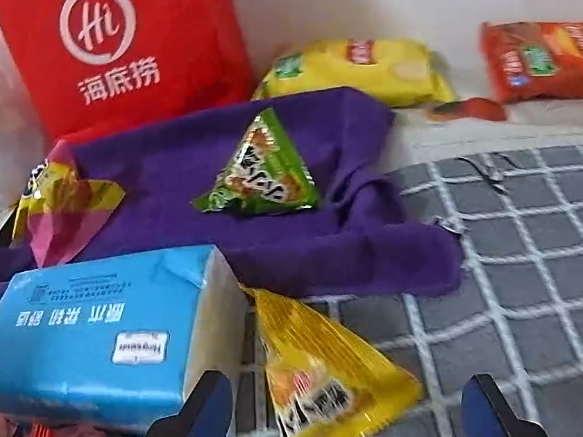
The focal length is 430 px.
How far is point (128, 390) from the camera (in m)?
0.155
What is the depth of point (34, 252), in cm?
29.3
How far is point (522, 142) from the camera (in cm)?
33.2
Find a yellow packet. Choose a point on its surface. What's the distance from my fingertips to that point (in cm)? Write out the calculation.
Where the fingertips would meet: at (348, 387), depth ≈ 12.9 cm
Yellow packet: at (324, 380), depth ≈ 17.1 cm
Ahead = object depth − fingertip depth = 17.1 − 12.9 = 4.2 cm
Right of the fingertips ≈ -0.9 cm
Down from the fingertips ≈ 0.9 cm
Distance = √(ahead² + right² + down²) = √(4.2² + (-0.9)² + 0.9²) = 4.4 cm
